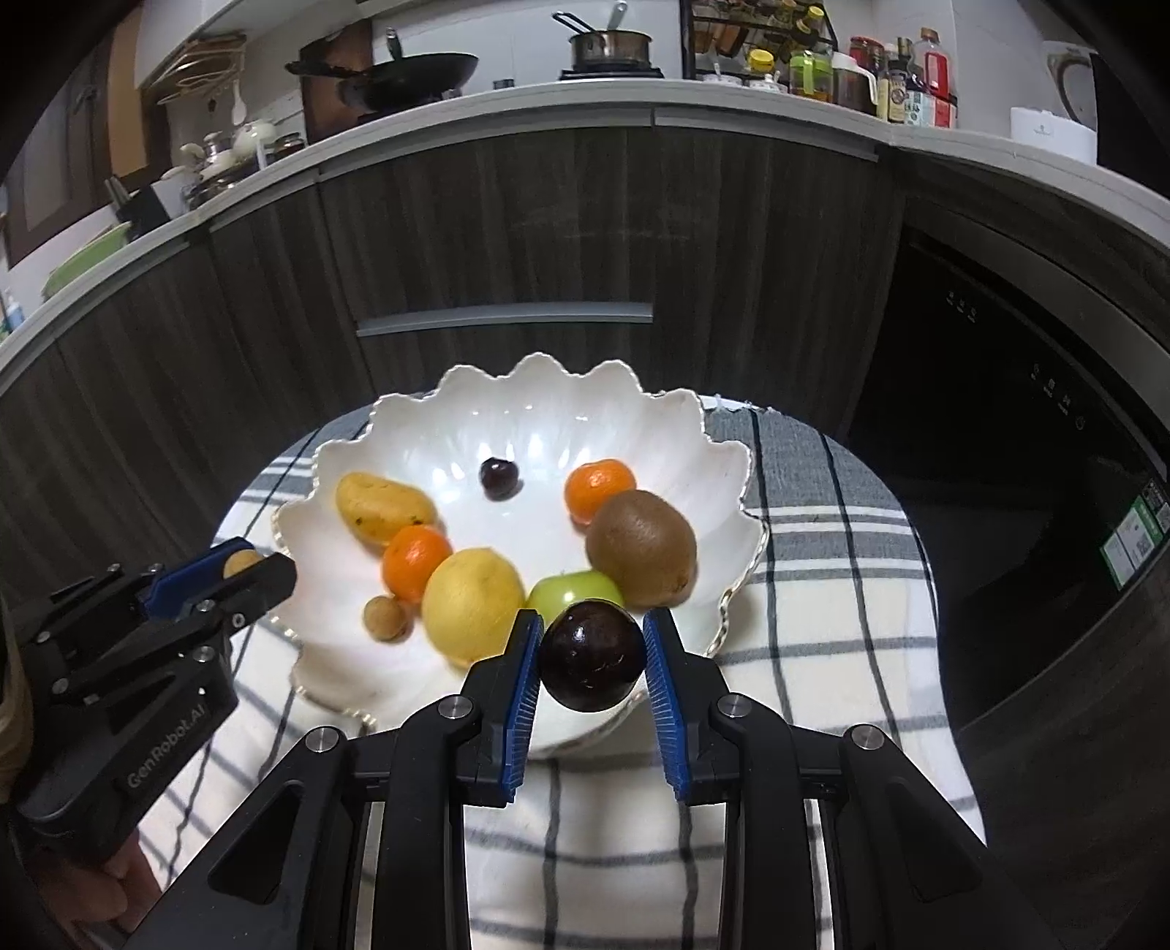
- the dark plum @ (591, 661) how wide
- 2.6 cm.
